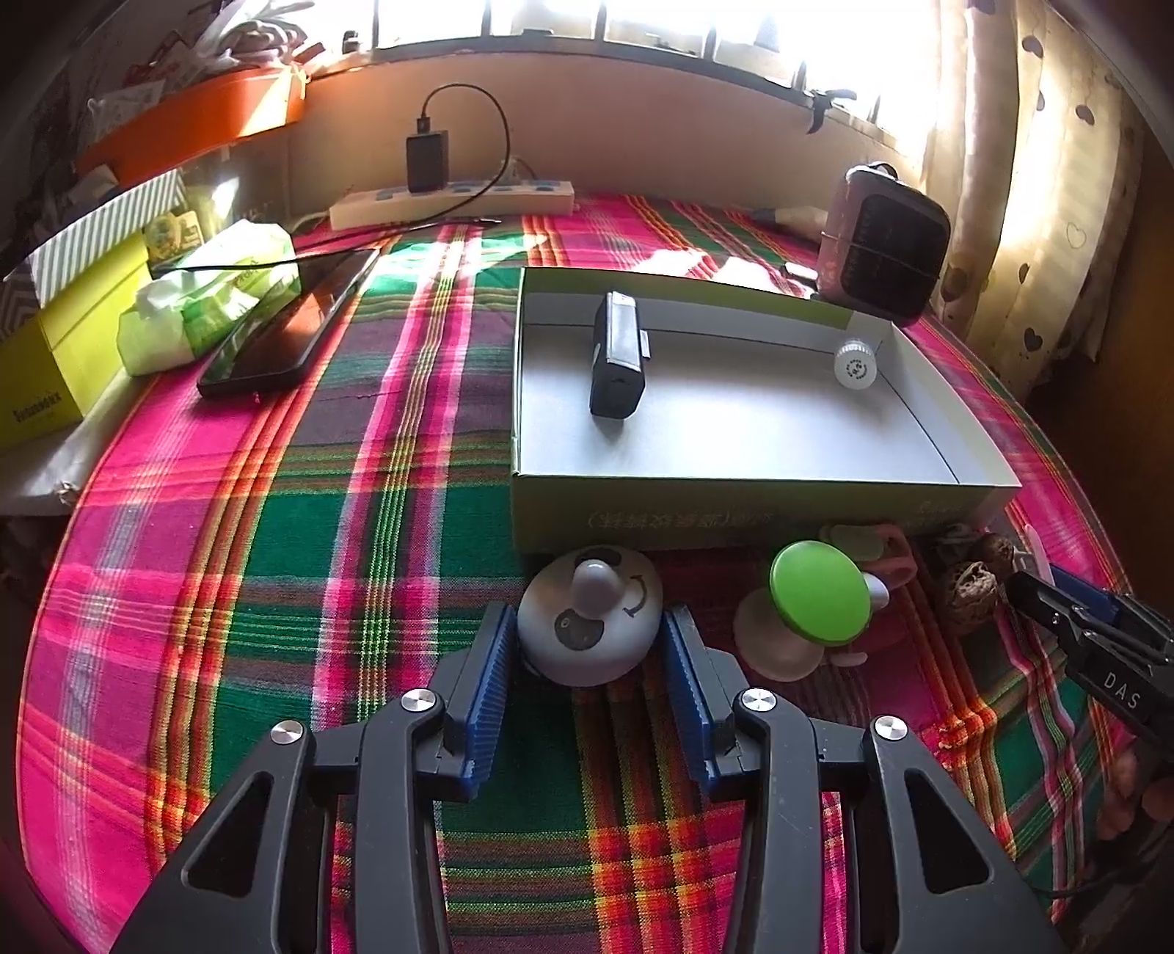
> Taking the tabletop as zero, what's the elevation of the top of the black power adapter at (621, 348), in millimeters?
30 millimeters
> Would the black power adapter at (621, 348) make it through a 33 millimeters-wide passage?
Yep
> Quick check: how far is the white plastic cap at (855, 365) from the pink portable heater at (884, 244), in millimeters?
163 millimeters
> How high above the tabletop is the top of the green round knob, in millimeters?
30 millimeters
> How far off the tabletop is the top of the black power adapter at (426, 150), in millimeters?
93 millimeters
